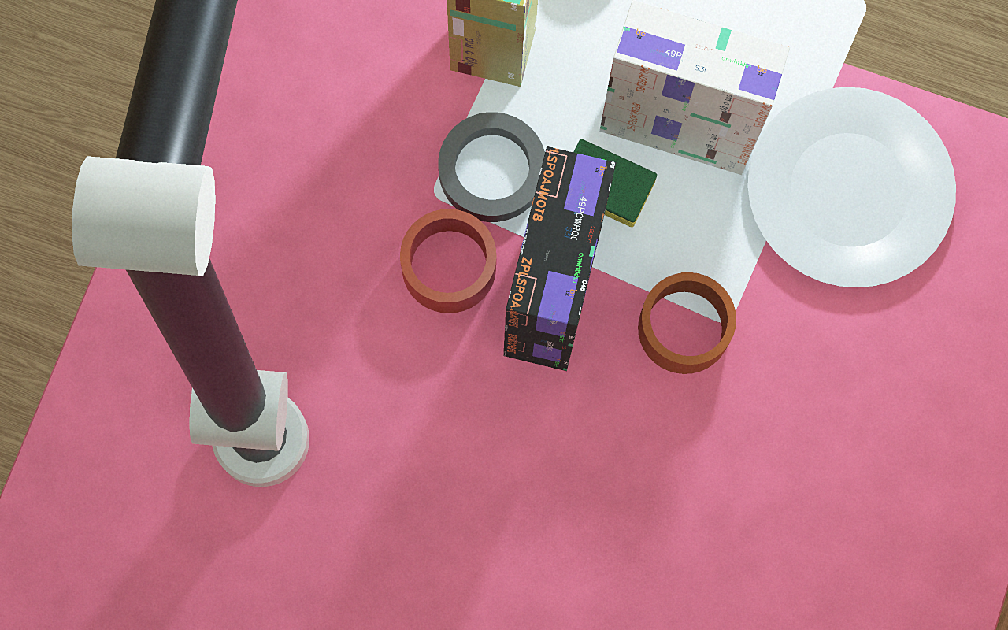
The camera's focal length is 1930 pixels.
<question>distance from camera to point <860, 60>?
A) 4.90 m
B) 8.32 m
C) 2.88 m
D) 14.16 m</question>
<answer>C) 2.88 m</answer>
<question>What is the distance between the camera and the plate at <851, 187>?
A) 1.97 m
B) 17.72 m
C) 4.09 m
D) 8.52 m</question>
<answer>A) 1.97 m</answer>
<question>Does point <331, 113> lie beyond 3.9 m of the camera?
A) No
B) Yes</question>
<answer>A) No</answer>
